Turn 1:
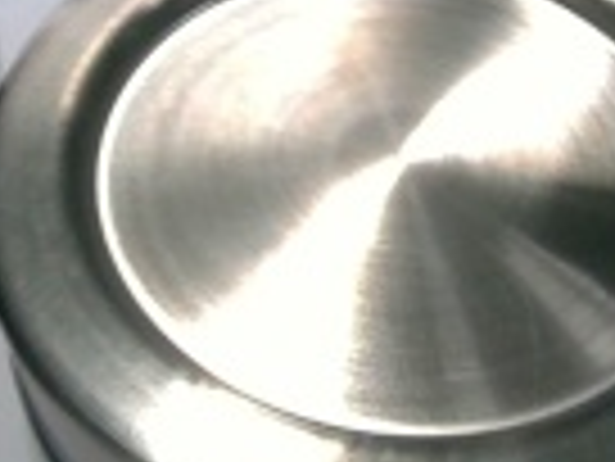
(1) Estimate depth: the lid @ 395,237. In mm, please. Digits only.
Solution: 79
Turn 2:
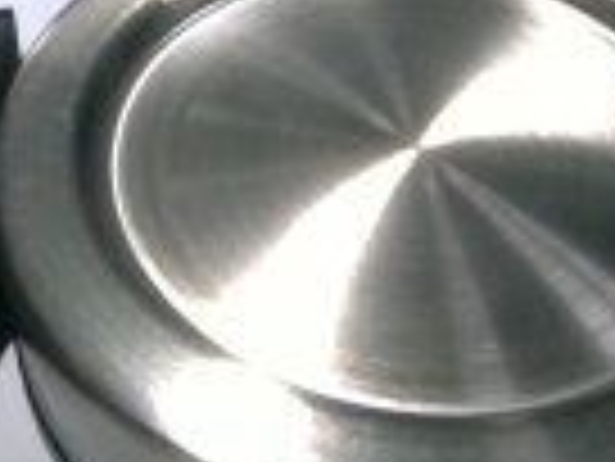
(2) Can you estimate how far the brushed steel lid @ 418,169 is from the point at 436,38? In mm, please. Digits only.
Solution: 18
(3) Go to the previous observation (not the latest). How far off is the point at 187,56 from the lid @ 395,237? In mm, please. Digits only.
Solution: 26
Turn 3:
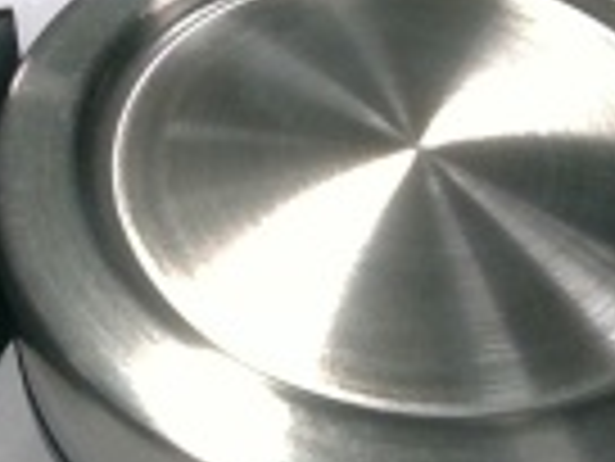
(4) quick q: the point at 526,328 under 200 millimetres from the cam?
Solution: Yes.
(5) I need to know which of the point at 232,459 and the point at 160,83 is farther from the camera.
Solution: point at 160,83
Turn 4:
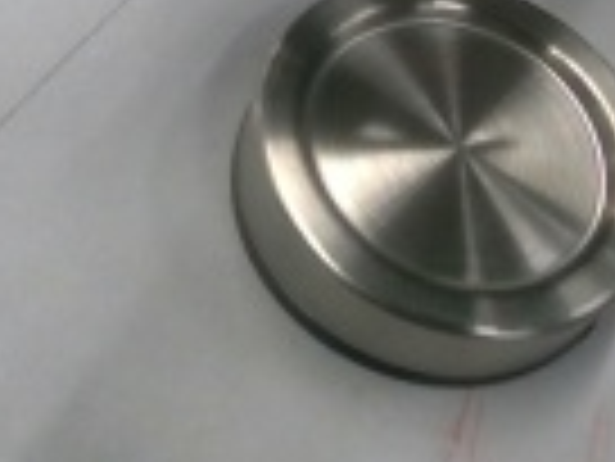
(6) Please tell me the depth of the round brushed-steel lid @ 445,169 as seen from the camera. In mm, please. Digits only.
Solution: 163
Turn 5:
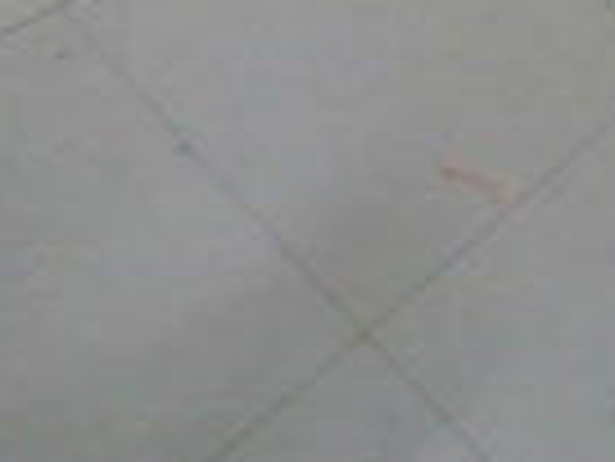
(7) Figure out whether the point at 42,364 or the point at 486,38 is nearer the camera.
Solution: point at 42,364
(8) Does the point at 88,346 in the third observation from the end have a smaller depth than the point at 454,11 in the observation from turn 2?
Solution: Yes.
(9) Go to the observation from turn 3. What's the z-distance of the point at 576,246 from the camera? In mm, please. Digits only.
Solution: 83
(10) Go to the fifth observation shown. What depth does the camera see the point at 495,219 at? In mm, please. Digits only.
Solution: 196
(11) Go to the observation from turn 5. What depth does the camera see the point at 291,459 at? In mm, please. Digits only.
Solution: 165
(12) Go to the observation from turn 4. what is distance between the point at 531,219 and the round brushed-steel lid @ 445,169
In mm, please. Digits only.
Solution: 16
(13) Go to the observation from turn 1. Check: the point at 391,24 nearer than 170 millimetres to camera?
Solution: Yes.
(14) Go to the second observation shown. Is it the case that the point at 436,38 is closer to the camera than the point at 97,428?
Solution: No.
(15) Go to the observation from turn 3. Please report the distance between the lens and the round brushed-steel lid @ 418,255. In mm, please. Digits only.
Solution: 82
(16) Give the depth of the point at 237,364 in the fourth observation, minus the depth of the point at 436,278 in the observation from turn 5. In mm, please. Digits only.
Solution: -28
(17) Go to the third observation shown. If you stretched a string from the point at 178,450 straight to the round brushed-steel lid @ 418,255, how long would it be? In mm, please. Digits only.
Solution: 26
